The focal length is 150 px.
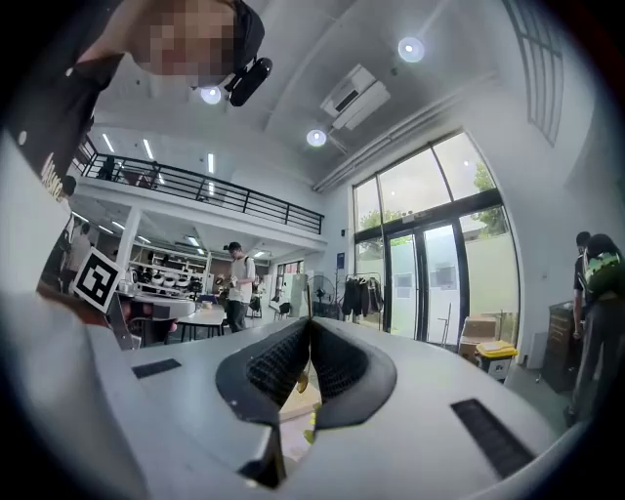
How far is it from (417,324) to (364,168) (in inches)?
157.07

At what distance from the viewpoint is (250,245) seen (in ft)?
16.595

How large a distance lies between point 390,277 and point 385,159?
294.3 centimetres

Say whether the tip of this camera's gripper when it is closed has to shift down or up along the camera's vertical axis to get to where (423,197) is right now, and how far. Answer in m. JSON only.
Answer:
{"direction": "up", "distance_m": 1.076}

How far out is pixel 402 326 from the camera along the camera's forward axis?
247.2 cm

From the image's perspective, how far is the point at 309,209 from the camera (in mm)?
4769

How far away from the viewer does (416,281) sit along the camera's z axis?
2.486m

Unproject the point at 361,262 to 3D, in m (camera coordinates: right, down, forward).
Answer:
(1.271, 0.418, 3.674)

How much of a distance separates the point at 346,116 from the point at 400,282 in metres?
3.982

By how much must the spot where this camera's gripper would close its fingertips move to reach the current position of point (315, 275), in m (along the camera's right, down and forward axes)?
(0.100, 0.766, 3.871)

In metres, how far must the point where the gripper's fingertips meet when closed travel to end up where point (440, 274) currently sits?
3.112

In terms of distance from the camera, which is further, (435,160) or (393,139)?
(393,139)

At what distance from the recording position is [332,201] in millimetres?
4731

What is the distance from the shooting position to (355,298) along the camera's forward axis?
3003mm

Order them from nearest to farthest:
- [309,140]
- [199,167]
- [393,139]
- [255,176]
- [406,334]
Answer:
1. [406,334]
2. [393,139]
3. [309,140]
4. [255,176]
5. [199,167]

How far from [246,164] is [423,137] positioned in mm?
4723

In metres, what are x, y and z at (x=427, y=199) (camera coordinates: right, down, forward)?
(2.377, -0.961, 2.524)

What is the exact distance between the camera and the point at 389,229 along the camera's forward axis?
312.6 centimetres

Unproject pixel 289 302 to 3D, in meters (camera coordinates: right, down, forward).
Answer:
(-0.879, 2.154, 5.387)

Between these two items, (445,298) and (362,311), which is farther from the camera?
(362,311)

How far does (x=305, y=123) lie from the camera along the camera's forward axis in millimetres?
3635

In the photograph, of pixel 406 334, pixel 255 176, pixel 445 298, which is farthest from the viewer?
pixel 255 176

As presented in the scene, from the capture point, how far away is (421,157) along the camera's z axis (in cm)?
268.3

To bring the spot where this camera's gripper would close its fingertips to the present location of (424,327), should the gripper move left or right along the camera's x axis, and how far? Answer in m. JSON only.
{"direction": "right", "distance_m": 2.069}

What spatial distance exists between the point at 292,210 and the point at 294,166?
5.313 feet

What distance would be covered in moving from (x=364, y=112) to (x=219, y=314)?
469.8cm

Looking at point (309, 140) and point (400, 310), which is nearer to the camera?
point (400, 310)
